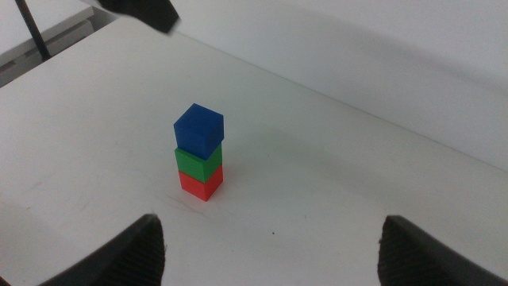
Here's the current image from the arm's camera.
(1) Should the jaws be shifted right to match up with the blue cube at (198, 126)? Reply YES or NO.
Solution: NO
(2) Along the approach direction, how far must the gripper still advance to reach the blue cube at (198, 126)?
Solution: 35.4 centimetres
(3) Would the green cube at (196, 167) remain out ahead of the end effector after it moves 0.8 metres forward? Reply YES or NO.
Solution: NO
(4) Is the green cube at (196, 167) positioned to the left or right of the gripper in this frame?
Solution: left
